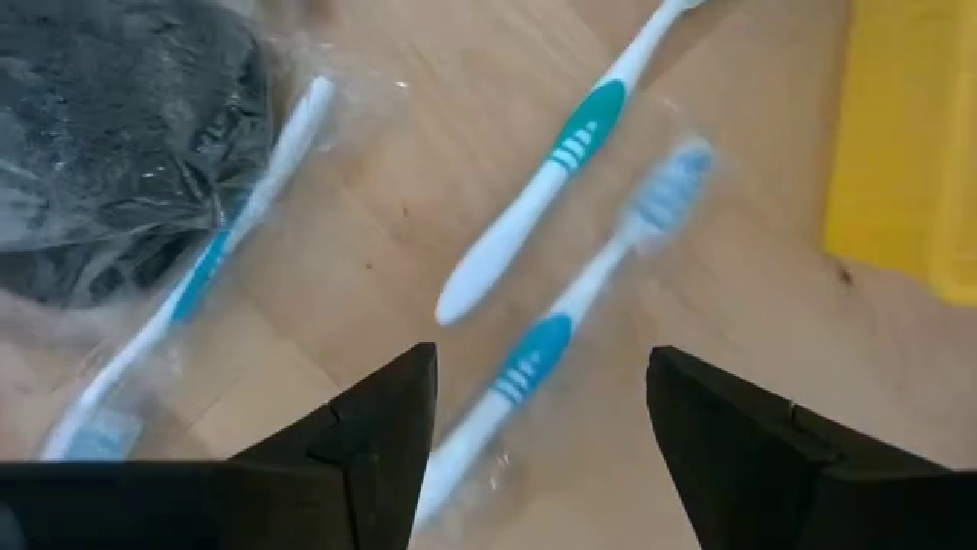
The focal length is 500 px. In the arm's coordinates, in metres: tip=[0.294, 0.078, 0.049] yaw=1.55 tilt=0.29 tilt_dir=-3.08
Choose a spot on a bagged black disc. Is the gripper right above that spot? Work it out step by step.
Bagged black disc: at (107, 145)
Where the gripper would land: (528, 326)
Offset right in the picture ≈ -0.112 m
Offset up in the picture ≈ 0.051 m
Picture right, in the arm's axes = (cos(yaw), sin(yaw)) = (cos(1.55), sin(1.55)) = (0.021, 1.000)
Picture up, in the arm's axes = (-sin(yaw), cos(yaw)) = (-1.000, 0.021)
Move = offset right × picture right + offset up × picture up = -0.112 × (0.021, 1.000) + 0.051 × (-1.000, 0.021) = (-0.053, -0.111) m
New position = tip + move = (0.294, 0.078) + (-0.053, -0.111) = (0.241, -0.033) m
Length of the move = √((-0.053)² + (-0.111)²) = 0.123 m
Lined up (within 0.02 m)? 0.123 ≥ 0.02, so no
